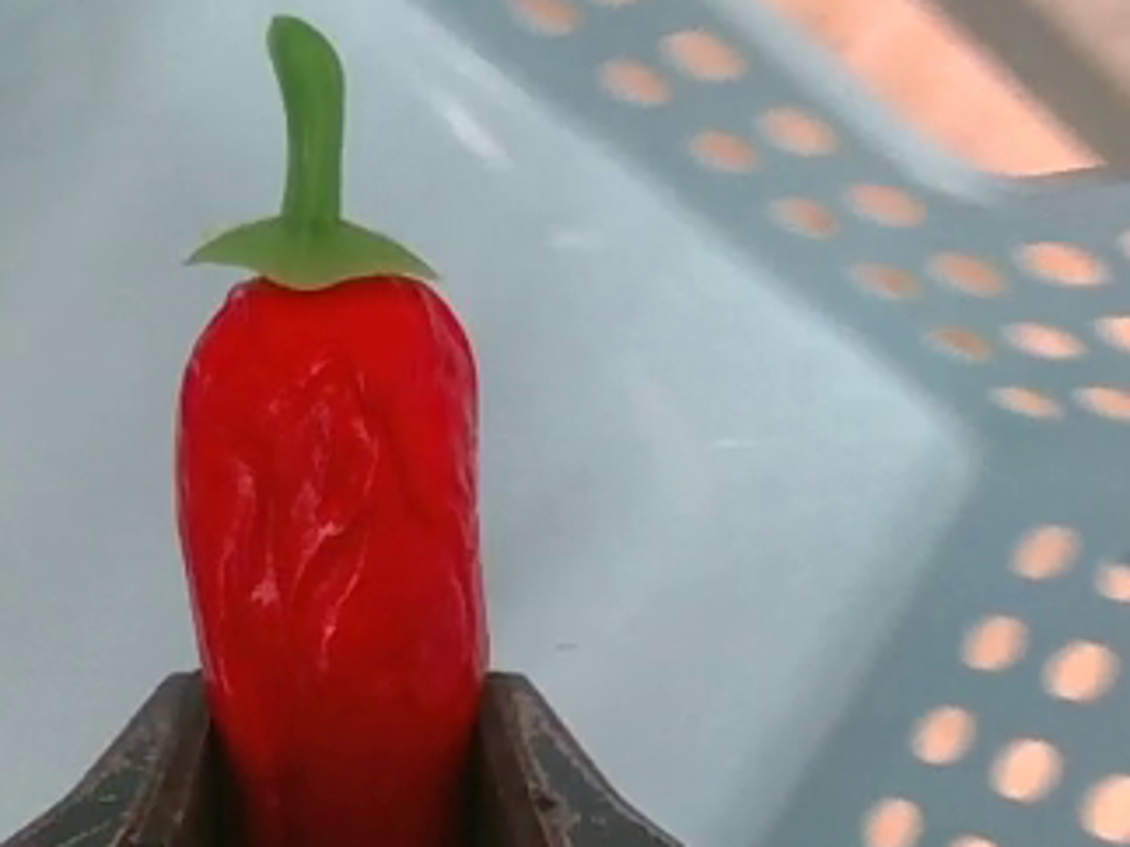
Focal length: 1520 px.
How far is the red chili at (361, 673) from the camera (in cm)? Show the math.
Real span ≈ 2.3 cm
Opposite edges: (204, 677), (484, 671)
Span in the image = sqrt((484 - 204)^2 + (677 - 671)^2) = 280 px
Depth = focal length * real span / span in the image = 1520 * 2.3 / 280 = 12.5 cm
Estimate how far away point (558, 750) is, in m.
0.12
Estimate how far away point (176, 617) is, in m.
0.20
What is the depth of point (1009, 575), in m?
0.21
